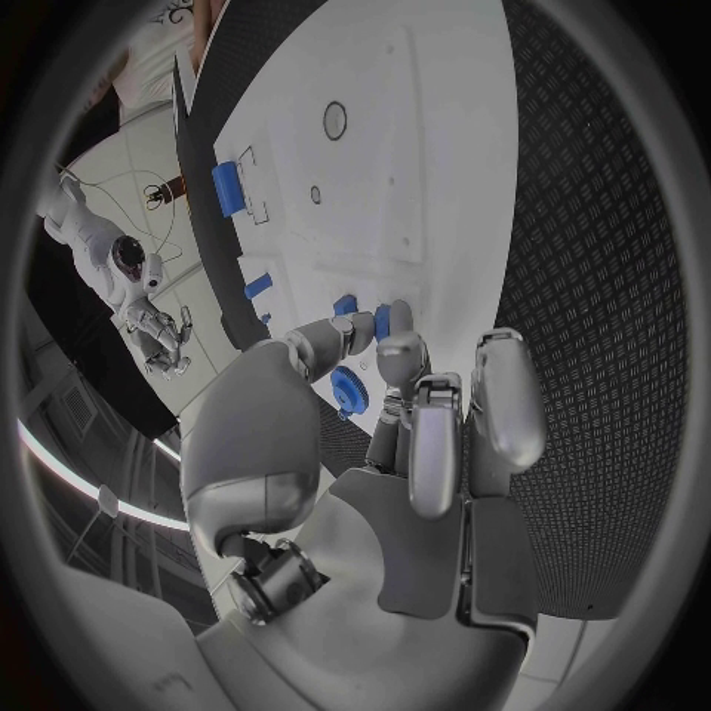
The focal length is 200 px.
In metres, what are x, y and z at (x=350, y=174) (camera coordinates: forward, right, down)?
(0.113, -0.005, -0.098)

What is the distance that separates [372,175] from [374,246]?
0.039 m

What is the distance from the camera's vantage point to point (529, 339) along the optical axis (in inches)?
3.98

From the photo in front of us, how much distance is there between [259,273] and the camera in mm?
263

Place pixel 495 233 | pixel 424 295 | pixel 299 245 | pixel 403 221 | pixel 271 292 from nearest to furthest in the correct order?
pixel 495 233 < pixel 403 221 < pixel 424 295 < pixel 299 245 < pixel 271 292

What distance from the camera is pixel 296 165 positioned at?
0.139 metres

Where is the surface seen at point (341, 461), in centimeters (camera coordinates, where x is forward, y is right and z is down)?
(51.6, -4.5, 22.7)

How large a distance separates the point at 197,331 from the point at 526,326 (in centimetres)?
175.1

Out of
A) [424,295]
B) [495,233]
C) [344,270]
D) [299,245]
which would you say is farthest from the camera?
[299,245]

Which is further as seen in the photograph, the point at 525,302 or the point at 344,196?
the point at 344,196

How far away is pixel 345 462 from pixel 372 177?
500mm

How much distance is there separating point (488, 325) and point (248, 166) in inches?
9.76

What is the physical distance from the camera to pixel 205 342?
1.332 meters

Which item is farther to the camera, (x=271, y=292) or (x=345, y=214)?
(x=271, y=292)

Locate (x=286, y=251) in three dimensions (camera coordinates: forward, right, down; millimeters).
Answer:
(213, -83, -98)

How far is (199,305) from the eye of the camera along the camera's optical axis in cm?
117.3

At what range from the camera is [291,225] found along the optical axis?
0.187 m

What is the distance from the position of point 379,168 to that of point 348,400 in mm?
196

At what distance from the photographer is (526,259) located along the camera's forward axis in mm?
84

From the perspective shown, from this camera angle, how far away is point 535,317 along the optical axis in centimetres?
9.2

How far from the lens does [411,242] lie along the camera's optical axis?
0.113m

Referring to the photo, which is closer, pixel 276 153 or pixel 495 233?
pixel 495 233

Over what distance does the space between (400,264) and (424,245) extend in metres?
0.023
